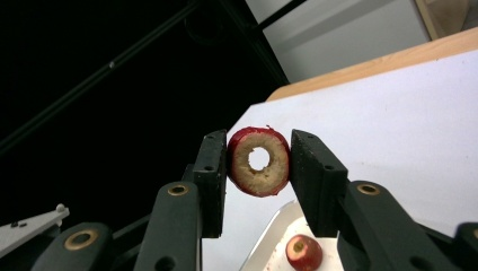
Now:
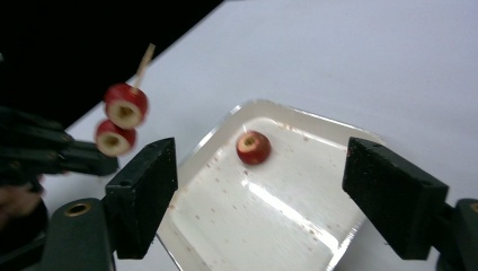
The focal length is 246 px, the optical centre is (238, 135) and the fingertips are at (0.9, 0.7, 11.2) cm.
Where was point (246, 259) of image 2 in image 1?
out of view
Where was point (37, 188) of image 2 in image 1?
out of view
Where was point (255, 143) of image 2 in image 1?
[304, 249]
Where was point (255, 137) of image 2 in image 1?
[304, 241]
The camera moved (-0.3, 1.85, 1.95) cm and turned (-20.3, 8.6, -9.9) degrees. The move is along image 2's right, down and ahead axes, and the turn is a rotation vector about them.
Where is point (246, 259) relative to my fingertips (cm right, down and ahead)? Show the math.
In image 1: out of view, so can't triangulate
Depth ≈ 16.3 cm
Right of the camera = (x - centre x) * depth / focal length = (246 - 238) * 16.3 / 246 = 0.5 cm
Down from the camera = (y - centre y) * depth / focal length = (259 - 135) * 16.3 / 246 = 8.2 cm
Offset = (right, down, depth) - fingertips = (0.5, 8.2, 16.3) - (0.9, 0.7, 11.2) = (-0.4, 7.5, 5.1) cm
Would the fingertips close on that exact spot? no
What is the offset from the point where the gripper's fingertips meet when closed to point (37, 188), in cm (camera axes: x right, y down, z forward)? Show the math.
In image 1: out of view, so can't triangulate
Depth ≈ 23.0 cm
Right of the camera ≈ -19.0 cm
Down from the camera ≈ 5.0 cm
Offset = (right, down, depth) - fingertips = (-19.0, 5.0, 23.0) - (0.9, 0.7, 11.2) = (-19.9, 4.3, 11.8) cm
Would the fingertips close on that exact spot? no
